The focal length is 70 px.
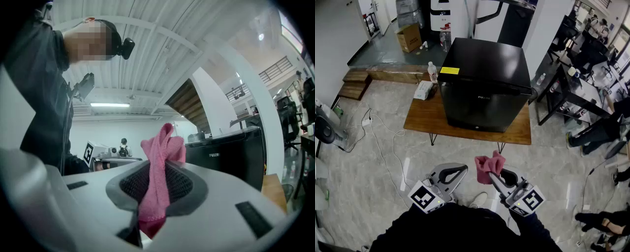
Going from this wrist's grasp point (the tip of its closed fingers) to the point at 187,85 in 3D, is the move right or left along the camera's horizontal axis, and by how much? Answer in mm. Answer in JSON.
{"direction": "right", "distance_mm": 956}

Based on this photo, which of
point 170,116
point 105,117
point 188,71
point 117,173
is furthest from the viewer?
point 170,116

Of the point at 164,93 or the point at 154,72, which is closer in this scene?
the point at 154,72

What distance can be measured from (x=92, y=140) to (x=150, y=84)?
317.7 centimetres

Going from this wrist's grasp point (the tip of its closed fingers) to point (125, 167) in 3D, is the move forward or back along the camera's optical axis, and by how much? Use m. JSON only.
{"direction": "back", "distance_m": 0.031}

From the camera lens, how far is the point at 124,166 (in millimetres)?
78

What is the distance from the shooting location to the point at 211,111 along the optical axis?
130.8 centimetres

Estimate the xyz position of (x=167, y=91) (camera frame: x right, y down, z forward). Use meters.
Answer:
(0.363, -1.021, 2.155)

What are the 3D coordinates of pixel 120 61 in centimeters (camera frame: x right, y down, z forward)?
(-74.8, -135.1, 123.0)

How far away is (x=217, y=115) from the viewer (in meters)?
1.408

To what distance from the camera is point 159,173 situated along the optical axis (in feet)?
0.317

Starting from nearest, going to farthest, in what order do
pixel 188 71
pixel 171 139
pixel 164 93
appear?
pixel 171 139
pixel 188 71
pixel 164 93

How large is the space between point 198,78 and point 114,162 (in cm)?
237.7

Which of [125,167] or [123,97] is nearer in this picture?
[125,167]

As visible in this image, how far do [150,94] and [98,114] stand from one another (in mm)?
2558

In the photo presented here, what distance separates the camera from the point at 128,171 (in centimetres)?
7.1

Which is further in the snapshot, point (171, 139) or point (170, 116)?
point (170, 116)

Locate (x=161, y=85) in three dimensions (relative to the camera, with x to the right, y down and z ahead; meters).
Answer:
(0.186, -1.243, 2.166)

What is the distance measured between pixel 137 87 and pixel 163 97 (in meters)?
0.896

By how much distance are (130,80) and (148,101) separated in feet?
3.936

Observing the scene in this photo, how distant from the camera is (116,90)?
1950 mm

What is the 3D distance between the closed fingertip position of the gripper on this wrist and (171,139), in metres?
0.045

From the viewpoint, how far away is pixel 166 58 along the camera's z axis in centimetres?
133.9

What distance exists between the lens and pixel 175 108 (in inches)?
119.74

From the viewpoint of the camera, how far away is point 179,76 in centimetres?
164.9

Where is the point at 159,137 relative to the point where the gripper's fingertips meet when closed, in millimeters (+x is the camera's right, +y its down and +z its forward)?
(12, -33, 8)

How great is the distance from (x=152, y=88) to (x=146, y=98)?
0.538m
